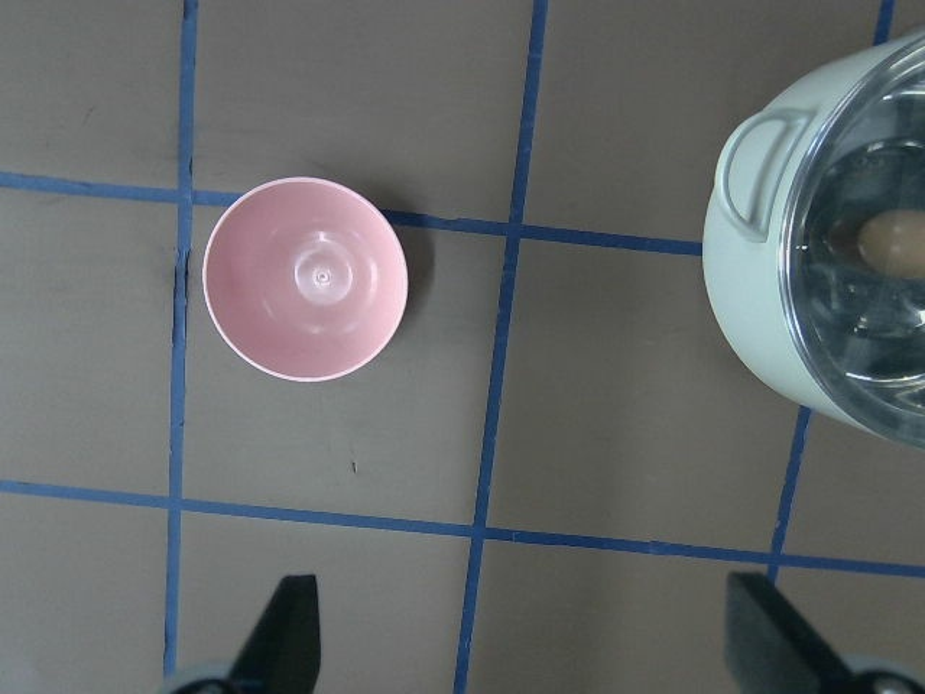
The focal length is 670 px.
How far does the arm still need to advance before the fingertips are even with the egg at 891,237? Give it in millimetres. Roughly 276 millimetres.
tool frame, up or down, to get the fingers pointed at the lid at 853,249 It's up in the gripper's frame.
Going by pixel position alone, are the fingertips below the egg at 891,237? Yes.
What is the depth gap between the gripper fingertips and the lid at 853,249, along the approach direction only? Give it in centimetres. 29.2 centimetres.
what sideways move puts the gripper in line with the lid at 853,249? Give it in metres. Approximately 0.244 metres to the right.
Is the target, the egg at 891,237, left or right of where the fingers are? Pretty sure it's right.
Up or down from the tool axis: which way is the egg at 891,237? Go up.
